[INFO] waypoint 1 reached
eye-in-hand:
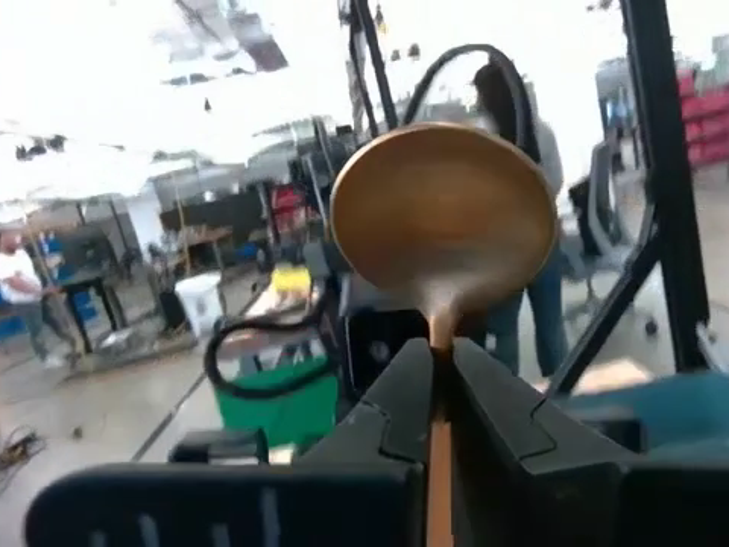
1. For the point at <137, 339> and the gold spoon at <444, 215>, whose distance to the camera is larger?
The point at <137, 339>.
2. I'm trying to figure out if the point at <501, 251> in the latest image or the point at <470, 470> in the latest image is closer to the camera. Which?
The point at <470, 470> in the latest image.
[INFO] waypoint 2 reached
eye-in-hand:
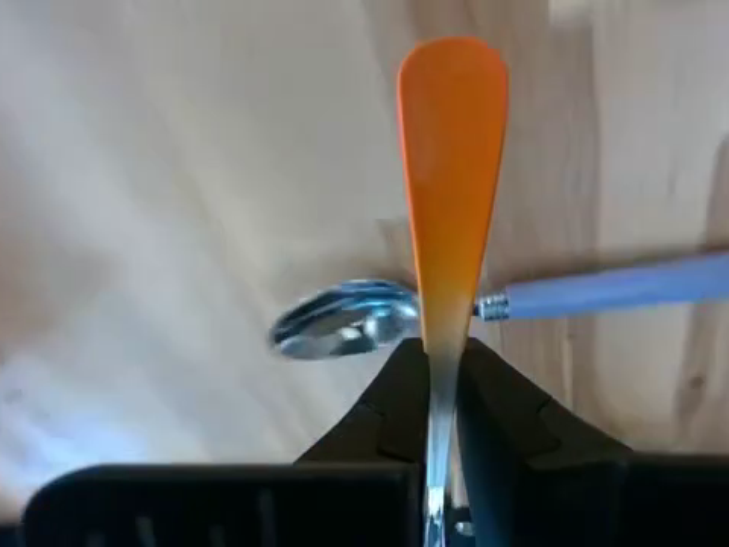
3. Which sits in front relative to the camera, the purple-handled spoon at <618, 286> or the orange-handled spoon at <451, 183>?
The orange-handled spoon.
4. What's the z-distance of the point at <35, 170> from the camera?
Around 16 cm.
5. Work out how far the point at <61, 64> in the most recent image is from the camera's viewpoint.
Around 14 cm.
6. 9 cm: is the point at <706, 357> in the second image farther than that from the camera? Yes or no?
Yes.
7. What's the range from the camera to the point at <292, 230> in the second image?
Around 16 cm.
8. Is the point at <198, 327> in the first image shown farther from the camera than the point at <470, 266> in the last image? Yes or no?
Yes.
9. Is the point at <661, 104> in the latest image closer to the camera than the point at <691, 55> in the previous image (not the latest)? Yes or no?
Yes.
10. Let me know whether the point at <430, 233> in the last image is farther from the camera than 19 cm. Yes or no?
No.
